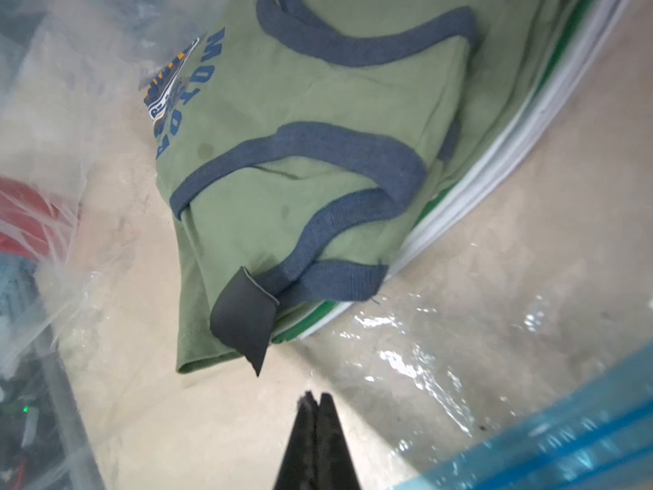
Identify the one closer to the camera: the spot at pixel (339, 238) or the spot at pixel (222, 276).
The nearer one is the spot at pixel (339, 238).
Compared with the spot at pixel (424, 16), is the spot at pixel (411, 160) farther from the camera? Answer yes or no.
no
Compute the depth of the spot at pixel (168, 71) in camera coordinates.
Its depth is about 326 mm.
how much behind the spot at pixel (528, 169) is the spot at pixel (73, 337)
Looks like 196 mm.
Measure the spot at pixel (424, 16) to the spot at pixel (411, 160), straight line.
Around 70 mm.
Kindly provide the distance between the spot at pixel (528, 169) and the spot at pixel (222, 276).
Best guess: 159 mm.
